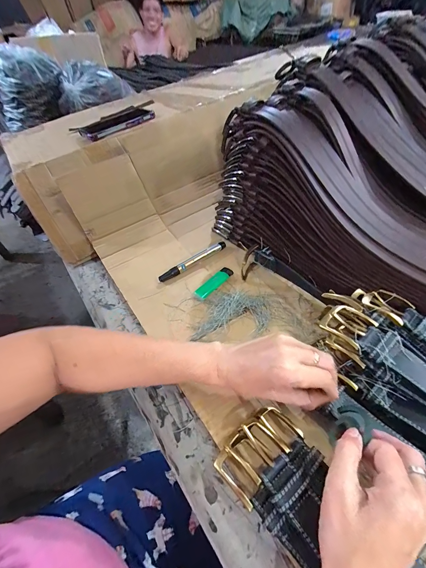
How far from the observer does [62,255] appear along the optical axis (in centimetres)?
55.6

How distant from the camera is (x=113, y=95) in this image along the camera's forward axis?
1.049m

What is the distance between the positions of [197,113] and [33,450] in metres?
1.293

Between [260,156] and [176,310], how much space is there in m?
0.271

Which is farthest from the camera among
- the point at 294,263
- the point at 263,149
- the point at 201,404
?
the point at 294,263

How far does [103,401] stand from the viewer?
3.794 feet

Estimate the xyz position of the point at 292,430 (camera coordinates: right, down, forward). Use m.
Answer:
(0.088, 0.163, 0.298)

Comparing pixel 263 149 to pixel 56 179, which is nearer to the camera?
pixel 263 149

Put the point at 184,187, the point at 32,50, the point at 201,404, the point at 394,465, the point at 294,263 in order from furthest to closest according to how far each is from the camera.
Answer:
the point at 32,50 → the point at 184,187 → the point at 294,263 → the point at 201,404 → the point at 394,465

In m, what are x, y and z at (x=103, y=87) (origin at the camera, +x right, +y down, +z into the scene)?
(-0.402, -0.725, 0.989)

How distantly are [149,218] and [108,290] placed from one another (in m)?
0.187

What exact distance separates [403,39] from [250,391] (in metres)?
0.763

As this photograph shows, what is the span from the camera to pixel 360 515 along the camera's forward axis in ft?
0.632

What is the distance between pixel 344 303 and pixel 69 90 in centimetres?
122.8

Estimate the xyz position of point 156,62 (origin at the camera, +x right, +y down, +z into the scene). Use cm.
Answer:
(-37.2, -144.9, 175.2)

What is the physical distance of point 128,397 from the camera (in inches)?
44.96

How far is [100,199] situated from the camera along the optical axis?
0.547 meters

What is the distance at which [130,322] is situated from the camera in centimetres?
43.2

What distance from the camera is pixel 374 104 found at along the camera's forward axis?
471mm

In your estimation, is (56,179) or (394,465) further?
(56,179)

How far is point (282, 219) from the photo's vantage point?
443mm

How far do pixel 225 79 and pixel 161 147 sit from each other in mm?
523

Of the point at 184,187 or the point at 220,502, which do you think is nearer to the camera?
the point at 220,502
